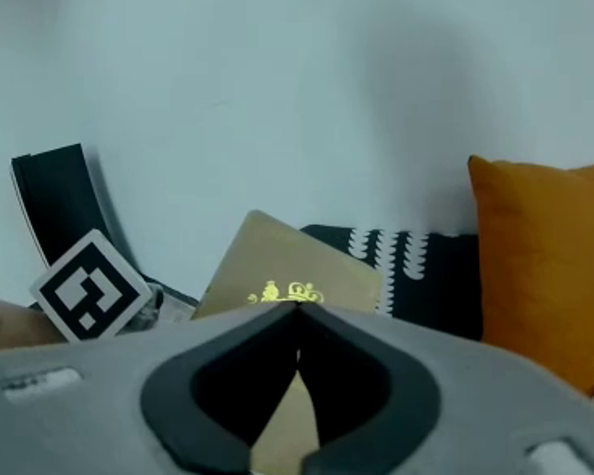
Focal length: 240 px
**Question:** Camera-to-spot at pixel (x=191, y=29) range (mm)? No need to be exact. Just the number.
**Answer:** 516

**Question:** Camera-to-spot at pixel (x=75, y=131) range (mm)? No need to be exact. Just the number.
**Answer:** 1212

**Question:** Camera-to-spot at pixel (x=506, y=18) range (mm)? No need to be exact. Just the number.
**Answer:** 236

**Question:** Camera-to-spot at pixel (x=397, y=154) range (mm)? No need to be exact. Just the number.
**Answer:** 463

